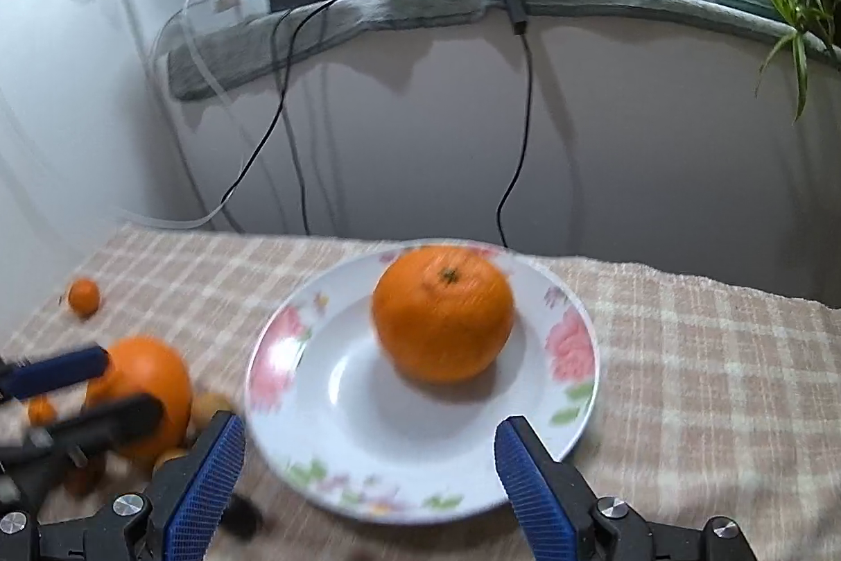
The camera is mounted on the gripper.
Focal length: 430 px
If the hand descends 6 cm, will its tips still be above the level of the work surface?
yes

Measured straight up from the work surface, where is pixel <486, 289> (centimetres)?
Its height is 5.6 cm.

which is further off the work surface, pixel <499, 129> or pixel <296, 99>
It's pixel <296, 99>.

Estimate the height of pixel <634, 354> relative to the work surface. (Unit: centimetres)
Its height is 0.0 cm.

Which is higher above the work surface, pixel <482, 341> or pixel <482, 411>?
Pixel <482, 341> is higher.

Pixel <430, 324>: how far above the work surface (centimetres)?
It's 5.1 cm up.

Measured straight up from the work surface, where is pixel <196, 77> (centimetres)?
It's 14.5 cm up.

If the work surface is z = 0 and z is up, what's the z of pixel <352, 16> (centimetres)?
Its height is 17.2 cm.

